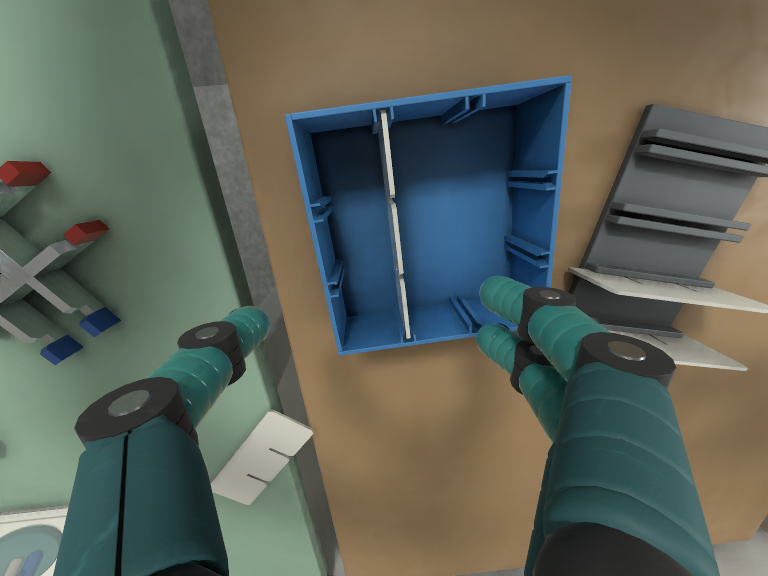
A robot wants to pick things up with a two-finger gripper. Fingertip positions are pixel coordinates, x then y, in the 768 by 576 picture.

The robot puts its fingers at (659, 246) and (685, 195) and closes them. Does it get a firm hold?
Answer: Yes

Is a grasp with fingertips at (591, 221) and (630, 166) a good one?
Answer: No

